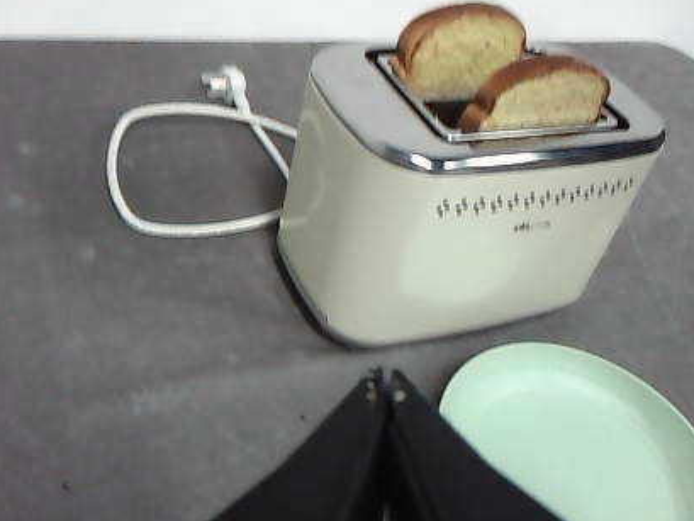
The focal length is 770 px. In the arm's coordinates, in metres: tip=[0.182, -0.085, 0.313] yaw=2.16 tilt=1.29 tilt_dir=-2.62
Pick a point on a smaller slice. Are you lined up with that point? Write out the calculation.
Smaller slice: pixel (458, 48)
Spot straight below the gripper: below the picture
Offset right in the picture ≈ 0.075 m
Offset up in the picture ≈ 0.411 m
Picture right, in the arm's axes = (cos(yaw), sin(yaw)) = (cos(2.16), sin(2.16)) = (-0.556, 0.831)
Picture up, in the arm's axes = (-sin(yaw), cos(yaw)) = (-0.831, -0.556)
Move = offset right · picture right + offset up · picture up = 0.075 · (-0.556, 0.831) + 0.411 · (-0.831, -0.556) = (-0.383, -0.166) m
New position = tip + move = (0.182, -0.085) + (-0.383, -0.166) = (-0.201, -0.251) m
Length of the move = √((-0.383)² + (-0.166)²) = 0.417 m
Lined up (within 0.02 m)? 0.417 ≥ 0.02, so no
